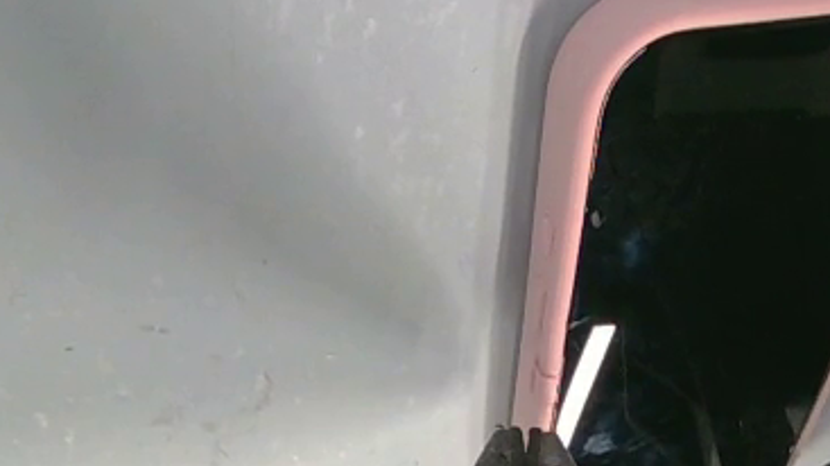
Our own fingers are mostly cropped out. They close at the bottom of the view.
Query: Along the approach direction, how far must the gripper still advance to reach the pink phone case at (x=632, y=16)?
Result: The fingertips would draw even with the pink phone case after a forward move of 0.022 m.
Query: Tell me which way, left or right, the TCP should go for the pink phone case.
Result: The lateral correction needed for the pink phone case is to the right.
